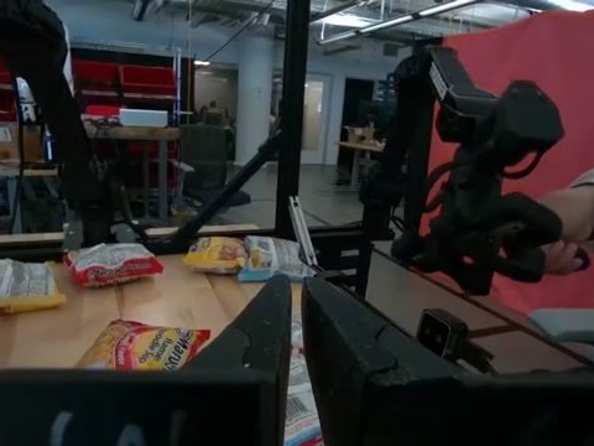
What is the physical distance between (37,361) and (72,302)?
5.55 inches

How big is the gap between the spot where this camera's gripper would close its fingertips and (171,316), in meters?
0.47

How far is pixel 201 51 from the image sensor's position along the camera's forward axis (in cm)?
481.7

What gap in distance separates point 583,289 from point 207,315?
2624mm

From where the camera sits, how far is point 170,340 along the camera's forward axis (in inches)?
15.81

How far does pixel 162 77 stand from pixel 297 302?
3.76 meters

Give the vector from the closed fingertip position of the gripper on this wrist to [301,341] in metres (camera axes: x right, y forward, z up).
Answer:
(0.003, 0.332, -0.110)

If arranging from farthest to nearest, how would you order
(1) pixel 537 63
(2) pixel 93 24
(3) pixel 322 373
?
(2) pixel 93 24, (1) pixel 537 63, (3) pixel 322 373

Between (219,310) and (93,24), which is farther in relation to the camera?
(93,24)

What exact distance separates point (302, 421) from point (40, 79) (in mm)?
532

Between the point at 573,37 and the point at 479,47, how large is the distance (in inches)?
19.74

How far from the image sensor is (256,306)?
8.2 centimetres

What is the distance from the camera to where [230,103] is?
491.4 cm

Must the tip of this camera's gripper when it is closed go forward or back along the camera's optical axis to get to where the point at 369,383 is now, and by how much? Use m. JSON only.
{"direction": "back", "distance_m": 0.049}

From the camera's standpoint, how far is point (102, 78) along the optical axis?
3.52m

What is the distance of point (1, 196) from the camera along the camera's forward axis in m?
2.99

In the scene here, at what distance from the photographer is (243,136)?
497.3 cm

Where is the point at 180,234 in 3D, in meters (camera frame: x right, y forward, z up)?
(-0.232, 0.775, -0.023)

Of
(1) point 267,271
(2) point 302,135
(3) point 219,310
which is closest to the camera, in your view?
(3) point 219,310

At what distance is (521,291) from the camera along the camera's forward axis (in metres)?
2.77

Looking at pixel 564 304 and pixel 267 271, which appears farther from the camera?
pixel 564 304

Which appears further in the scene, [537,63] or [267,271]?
[537,63]

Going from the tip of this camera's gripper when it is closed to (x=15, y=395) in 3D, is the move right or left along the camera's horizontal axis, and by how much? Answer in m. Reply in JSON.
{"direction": "left", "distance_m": 0.025}

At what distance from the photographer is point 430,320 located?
19.26 inches

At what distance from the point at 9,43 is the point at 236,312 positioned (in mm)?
448

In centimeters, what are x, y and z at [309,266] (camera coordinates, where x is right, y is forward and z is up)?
(2.1, 72.4, -7.9)

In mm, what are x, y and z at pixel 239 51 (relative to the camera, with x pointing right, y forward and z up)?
(-706, 4827, 2077)
